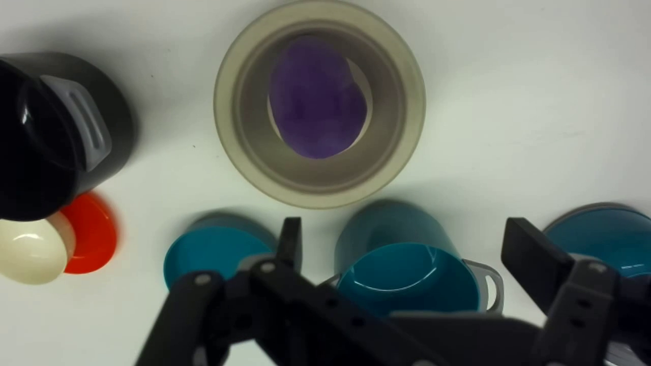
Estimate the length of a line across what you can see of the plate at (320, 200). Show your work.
True size ≈ 14.5 cm
Edge pixels: (213, 104), (425, 104)
Apparent size = 425 - 213 = 212 px
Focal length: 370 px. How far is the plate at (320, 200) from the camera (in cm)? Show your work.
Depth = focal length * true size / apparent size = 370 * 14.5 / 212 = 25.3 cm
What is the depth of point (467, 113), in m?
0.309
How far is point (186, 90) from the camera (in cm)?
30.4
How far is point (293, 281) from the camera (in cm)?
10.7
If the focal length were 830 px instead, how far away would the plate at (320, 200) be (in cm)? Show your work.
Depth = focal length * true size / apparent size = 830 * 14.5 / 212 = 56.8 cm
